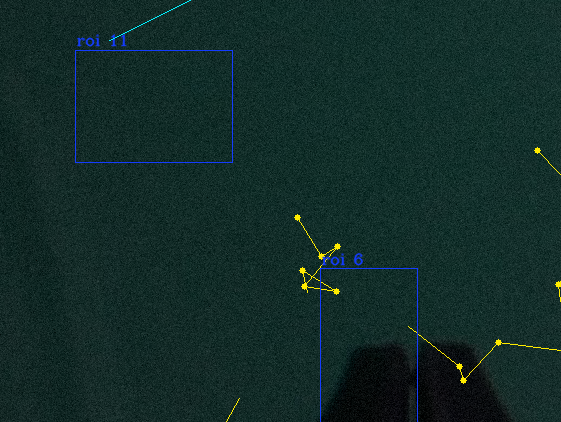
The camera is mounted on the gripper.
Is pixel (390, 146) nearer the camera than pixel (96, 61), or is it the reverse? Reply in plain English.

Pixel (390, 146) is nearer.

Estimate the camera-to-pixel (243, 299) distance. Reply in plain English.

Maybe 30.8 centimetres.

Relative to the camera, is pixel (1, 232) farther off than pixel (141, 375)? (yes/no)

yes

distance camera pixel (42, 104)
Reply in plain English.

Close to 38.2 centimetres.

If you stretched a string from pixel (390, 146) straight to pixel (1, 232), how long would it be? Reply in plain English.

It comes to 12.4 centimetres.

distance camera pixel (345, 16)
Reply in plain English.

Its depth is about 39.8 centimetres.

